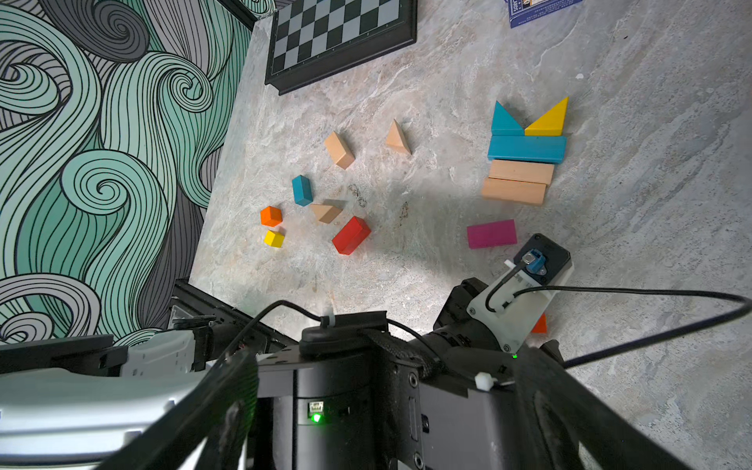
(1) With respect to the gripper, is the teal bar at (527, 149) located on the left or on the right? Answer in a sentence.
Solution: The lateral correction needed for the teal bar at (527, 149) is to the right.
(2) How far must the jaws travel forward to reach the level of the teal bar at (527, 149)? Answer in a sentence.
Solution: Moving straight along its axis, the tool tip reaches the level of the teal bar at (527, 149) after 29.7 cm.
